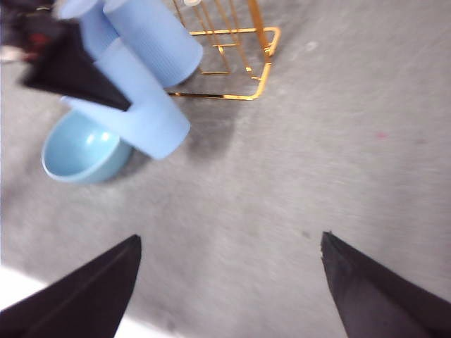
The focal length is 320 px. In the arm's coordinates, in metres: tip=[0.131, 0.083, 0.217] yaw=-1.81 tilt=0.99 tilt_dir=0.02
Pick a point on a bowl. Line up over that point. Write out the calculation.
Bowl: pixel (82, 153)
Going straight down, the gripper lands at: (312, 317)
Error right in the picture ≈ -0.286 m
Error up in the picture ≈ 0.218 m
Picture right, in the arm's axes = (cos(yaw), sin(yaw)) = (cos(-1.81), sin(-1.81)) = (-0.237, -0.972)
Picture up, in the arm's axes = (-sin(yaw), cos(yaw)) = (0.972, -0.237)
Move = error right × picture right + error up × picture up = -0.286 × (-0.237, -0.972) + 0.218 × (0.972, -0.237) = (0.280, 0.226) m
New position = tip + move = (0.131, 0.083) + (0.280, 0.226) = (0.411, 0.309) m
Distance to move = √(0.280² + 0.226²) = 0.360 m
Lined up to begin with (within 0.02 m)? 0.360 ≥ 0.02, so no
